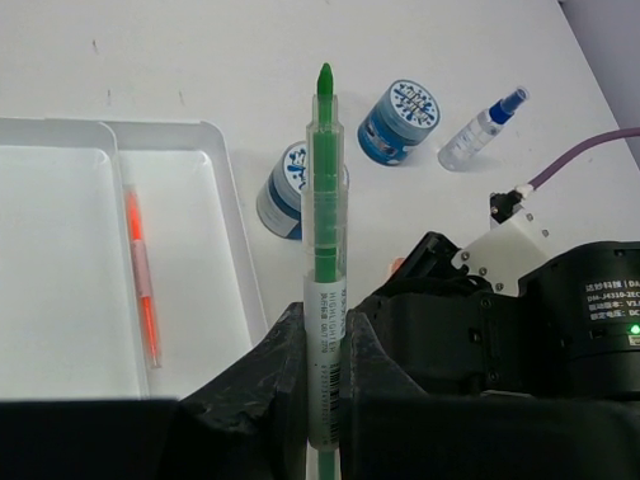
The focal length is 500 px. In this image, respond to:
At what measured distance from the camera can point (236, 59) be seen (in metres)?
0.539

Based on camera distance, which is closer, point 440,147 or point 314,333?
point 314,333

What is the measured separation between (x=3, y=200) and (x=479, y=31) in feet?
2.220

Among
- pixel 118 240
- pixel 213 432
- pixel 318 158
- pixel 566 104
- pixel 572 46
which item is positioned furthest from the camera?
pixel 572 46

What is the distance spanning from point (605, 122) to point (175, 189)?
716mm

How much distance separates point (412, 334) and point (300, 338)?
131 mm

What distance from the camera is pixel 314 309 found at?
0.369 feet

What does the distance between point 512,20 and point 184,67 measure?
580mm

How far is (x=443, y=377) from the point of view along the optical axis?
228 millimetres

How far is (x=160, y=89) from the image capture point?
485mm

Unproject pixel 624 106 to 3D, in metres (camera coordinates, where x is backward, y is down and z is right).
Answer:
(-0.852, -0.236, 0.536)

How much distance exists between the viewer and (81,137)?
413 mm

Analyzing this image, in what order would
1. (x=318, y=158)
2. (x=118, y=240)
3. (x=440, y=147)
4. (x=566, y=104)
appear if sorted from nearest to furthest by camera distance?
(x=318, y=158) < (x=118, y=240) < (x=440, y=147) < (x=566, y=104)

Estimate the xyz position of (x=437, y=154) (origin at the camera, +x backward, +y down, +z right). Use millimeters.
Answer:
(-604, -104, 143)

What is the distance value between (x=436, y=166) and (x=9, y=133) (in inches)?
16.73

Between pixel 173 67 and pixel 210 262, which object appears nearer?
pixel 210 262

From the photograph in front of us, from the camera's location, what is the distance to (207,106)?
1.633ft

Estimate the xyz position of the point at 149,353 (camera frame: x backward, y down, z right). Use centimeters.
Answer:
(-37.7, 8.6, -12.8)

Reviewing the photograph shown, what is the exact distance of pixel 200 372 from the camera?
1.265 feet

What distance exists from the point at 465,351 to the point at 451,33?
0.617 meters

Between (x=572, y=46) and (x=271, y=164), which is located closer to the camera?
(x=271, y=164)

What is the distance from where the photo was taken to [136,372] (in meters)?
0.368

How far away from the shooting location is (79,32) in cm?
47.5
